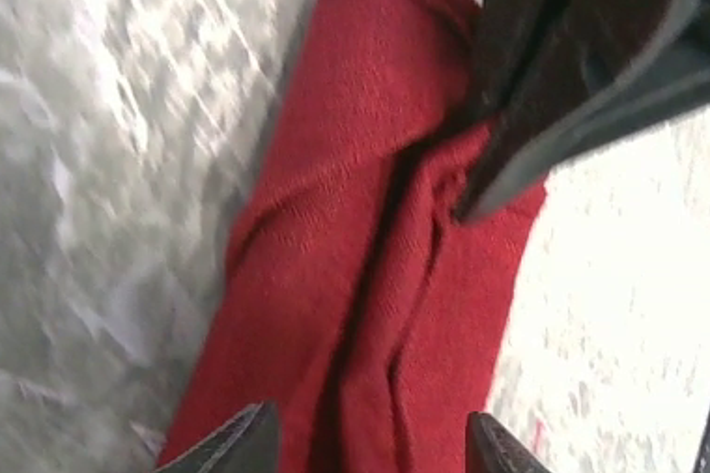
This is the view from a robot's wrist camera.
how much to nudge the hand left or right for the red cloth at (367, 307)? left 0.3 centimetres
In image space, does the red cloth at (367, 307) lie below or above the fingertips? above
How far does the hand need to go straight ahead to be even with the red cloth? 4.6 centimetres
